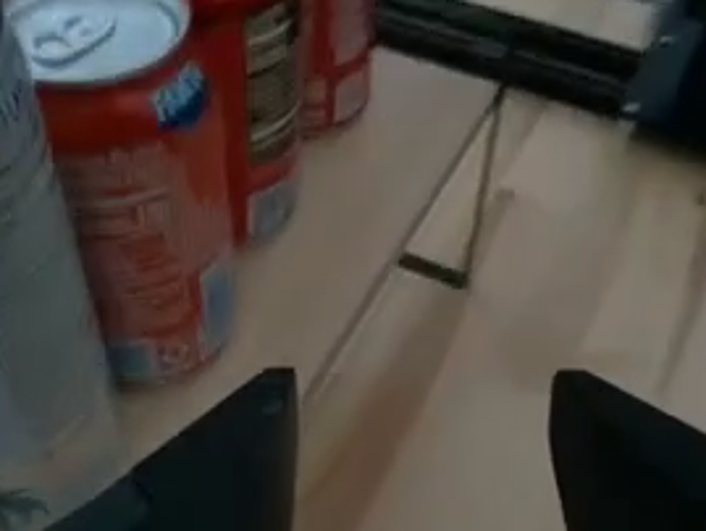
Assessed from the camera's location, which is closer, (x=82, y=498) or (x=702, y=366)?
(x=82, y=498)

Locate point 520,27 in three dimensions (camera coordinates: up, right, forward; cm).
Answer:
(20.0, 14.1, 71.4)

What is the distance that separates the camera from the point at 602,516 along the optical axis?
0.294 feet

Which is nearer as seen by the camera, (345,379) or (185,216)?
(185,216)

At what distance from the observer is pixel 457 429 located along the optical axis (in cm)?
45.4

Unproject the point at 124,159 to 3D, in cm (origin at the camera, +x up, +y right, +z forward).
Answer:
(2.8, -5.9, 22.1)

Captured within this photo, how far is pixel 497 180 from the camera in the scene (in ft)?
1.959

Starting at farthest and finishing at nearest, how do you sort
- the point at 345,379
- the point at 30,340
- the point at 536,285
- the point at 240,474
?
the point at 536,285 → the point at 345,379 → the point at 30,340 → the point at 240,474

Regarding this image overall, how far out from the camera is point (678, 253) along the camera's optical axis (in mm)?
553

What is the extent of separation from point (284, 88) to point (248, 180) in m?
0.037

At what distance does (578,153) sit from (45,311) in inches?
19.37

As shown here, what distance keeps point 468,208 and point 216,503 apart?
0.514 meters

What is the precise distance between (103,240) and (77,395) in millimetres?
44

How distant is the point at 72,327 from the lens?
0.691 ft

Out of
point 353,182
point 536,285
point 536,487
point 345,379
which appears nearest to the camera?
point 353,182

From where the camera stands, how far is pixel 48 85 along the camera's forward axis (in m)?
0.207

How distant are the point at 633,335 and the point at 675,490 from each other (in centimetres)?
45.2

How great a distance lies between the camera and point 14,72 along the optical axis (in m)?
0.166

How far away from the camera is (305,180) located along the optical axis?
36.5cm

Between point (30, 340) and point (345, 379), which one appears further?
point (345, 379)

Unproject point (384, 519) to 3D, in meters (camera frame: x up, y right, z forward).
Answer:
(-0.124, 0.015, 0.417)

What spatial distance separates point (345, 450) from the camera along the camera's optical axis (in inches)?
17.39
